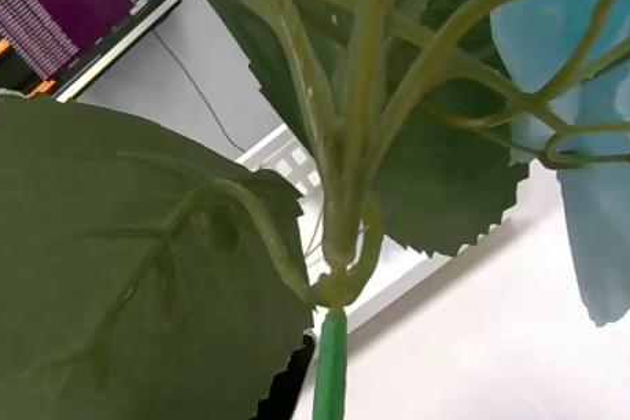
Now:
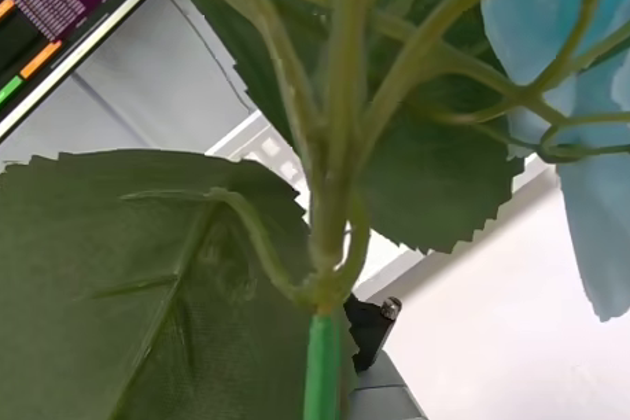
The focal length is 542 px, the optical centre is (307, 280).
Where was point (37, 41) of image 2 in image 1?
[30, 80]
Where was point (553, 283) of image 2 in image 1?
[513, 324]
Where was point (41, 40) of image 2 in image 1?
[34, 79]
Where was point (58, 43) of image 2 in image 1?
[51, 82]
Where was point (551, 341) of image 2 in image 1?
[510, 379]
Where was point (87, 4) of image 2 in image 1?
[80, 46]
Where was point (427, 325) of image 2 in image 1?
[397, 363]
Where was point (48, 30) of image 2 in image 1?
[41, 70]
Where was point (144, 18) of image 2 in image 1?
[136, 59]
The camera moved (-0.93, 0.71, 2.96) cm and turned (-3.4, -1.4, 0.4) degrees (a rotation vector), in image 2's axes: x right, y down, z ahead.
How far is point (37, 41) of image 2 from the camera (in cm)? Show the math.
In image 1: (30, 80)
Lens distortion: small
Corrected for the turn = (30, 80) rotated by (3.4, 1.4, -0.4) degrees = (39, 47)
Shift in y = 47 − 41 = 6 px, too small to triangulate
Estimated depth ≈ 165.7 cm
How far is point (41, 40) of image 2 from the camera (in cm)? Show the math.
In image 1: (34, 79)
Lens distortion: small
Corrected for the turn = (34, 79) rotated by (3.4, 1.4, -0.4) degrees = (43, 46)
Shift in y = 46 − 40 = 6 px, too small to triangulate
Estimated depth ≈ 166.0 cm
